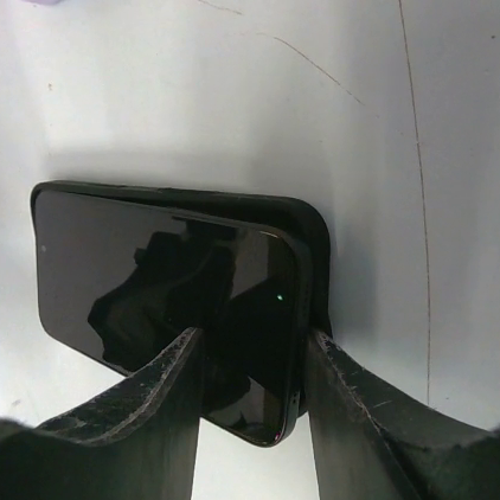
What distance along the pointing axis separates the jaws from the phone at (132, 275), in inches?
1.3in
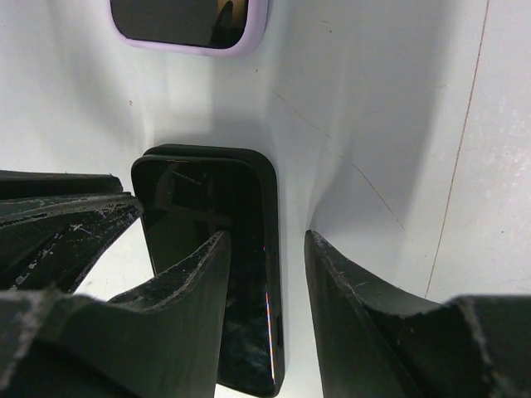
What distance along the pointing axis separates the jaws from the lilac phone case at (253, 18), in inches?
1.9in
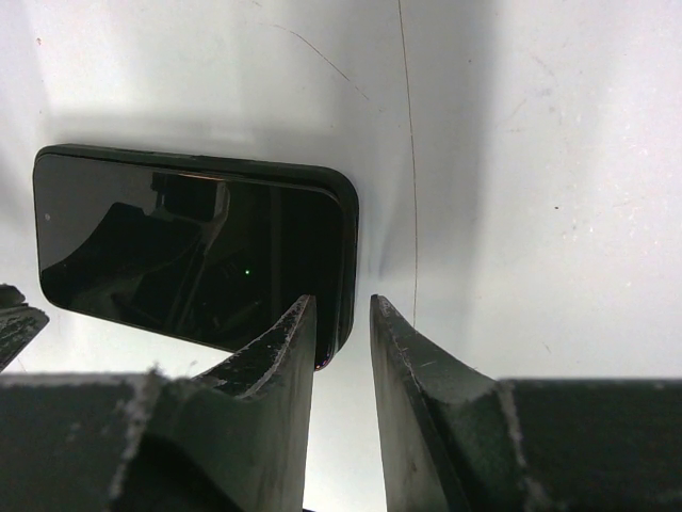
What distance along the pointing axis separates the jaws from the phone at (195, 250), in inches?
1.1in
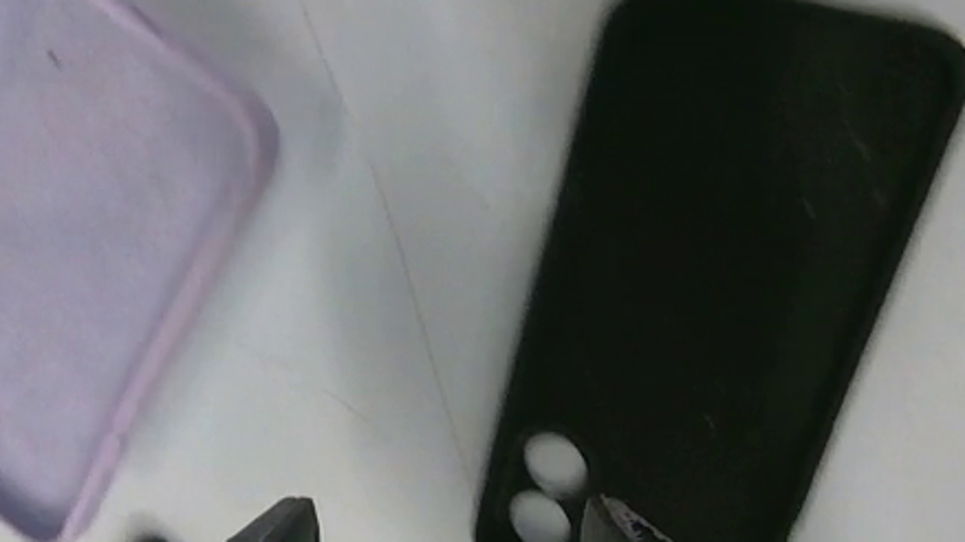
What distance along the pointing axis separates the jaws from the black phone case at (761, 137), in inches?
3.1in
